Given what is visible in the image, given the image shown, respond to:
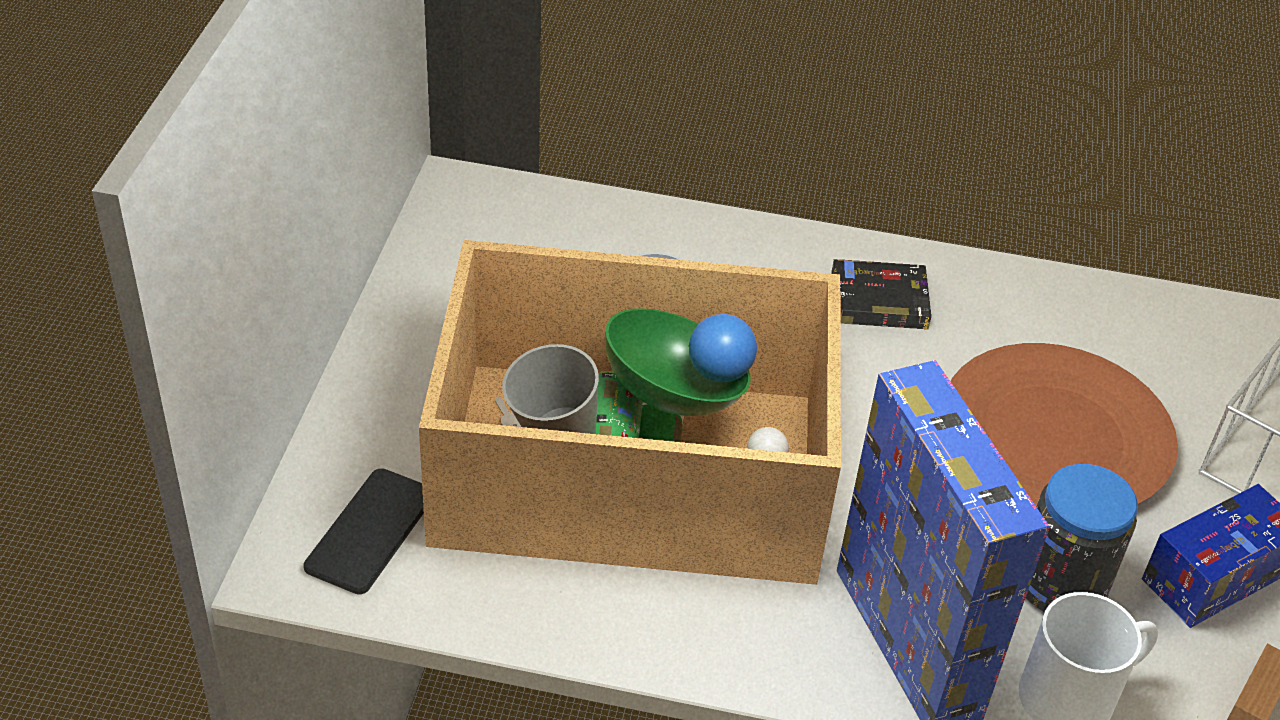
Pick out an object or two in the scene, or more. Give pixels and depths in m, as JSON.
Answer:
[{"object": "jar", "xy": [1082, 533], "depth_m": 1.540}, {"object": "box", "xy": [1217, 556], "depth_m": 1.598}]

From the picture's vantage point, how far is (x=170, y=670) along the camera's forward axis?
2.59 m

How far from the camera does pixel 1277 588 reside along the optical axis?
1665mm

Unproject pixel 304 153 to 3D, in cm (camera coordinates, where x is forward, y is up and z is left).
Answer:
(161.8, 19.6, 31.9)

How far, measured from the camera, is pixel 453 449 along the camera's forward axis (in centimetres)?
154.5

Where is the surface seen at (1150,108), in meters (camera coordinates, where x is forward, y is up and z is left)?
(3.758, 0.556, -1.128)

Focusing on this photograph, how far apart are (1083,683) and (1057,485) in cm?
19.0

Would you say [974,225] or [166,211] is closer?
[166,211]

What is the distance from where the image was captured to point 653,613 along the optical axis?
160.5cm

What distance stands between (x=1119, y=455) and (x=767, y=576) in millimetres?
417

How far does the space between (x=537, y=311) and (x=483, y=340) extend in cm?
7.5

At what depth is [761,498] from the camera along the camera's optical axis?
61.33 inches

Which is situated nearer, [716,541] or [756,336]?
[716,541]

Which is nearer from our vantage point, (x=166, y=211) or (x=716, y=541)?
(x=166, y=211)

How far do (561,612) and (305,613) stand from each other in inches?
9.38

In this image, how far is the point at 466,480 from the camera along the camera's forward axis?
157.4 cm

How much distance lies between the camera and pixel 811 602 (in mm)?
1624

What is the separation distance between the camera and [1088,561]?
5.111 ft
